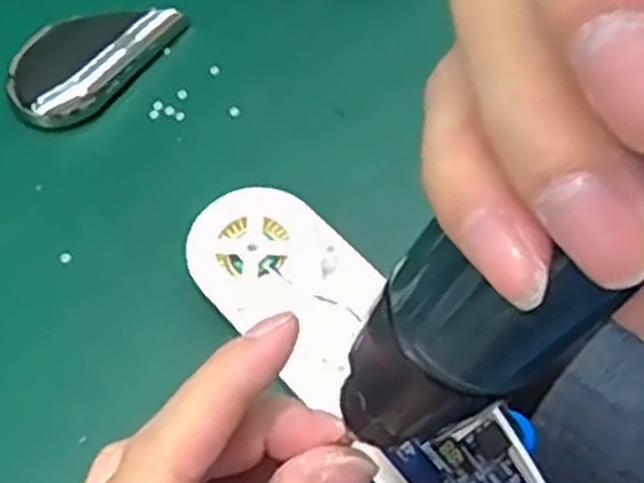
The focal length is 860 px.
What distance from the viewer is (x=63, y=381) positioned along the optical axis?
1.096 ft

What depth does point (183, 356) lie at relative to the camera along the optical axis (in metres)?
0.335

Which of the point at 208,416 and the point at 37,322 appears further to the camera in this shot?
the point at 37,322

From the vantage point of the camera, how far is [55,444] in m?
0.326

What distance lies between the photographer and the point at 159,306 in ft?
1.126

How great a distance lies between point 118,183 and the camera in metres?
0.367

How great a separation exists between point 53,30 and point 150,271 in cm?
12.4

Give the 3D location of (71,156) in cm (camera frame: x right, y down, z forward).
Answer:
(-11.0, -3.8, 37.4)

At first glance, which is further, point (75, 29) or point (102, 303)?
point (75, 29)

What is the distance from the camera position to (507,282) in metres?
0.118

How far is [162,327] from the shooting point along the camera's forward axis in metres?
0.340

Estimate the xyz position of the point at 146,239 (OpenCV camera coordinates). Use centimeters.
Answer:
(-7.3, -0.1, 35.6)

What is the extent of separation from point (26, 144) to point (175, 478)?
0.766ft

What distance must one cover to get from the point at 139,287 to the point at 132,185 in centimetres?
4.7

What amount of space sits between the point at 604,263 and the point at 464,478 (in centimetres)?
21.1

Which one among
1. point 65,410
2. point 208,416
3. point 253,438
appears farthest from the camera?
point 65,410

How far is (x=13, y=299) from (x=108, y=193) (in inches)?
2.26

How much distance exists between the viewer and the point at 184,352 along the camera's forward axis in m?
0.335

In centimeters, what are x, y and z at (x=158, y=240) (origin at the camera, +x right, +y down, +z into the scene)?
(-6.8, -0.1, 35.5)

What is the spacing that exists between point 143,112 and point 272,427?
20.1cm

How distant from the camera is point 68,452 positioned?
1.063 ft

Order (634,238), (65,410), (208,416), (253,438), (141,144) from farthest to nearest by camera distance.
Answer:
(141,144) > (65,410) > (253,438) > (208,416) > (634,238)
